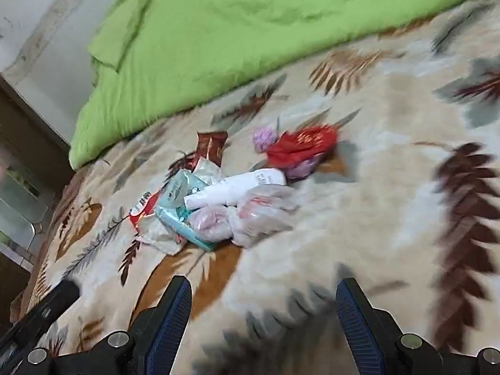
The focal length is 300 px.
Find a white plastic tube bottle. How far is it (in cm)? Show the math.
Location: (237, 186)
Edge pixels: (185, 202), (285, 177)
Size in the image = sqrt((285 - 185)^2 + (202 - 177)^2) = 103 px
Actual size: about 9.6 cm
Distance = focal length * actual size / size in the image = 300 * 9.6 / 103 = 28.0 cm
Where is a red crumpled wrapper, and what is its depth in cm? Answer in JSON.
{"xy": [307, 147], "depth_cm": 27.0}
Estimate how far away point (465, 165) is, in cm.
19.2
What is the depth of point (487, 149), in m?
0.186
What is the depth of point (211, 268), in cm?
26.9
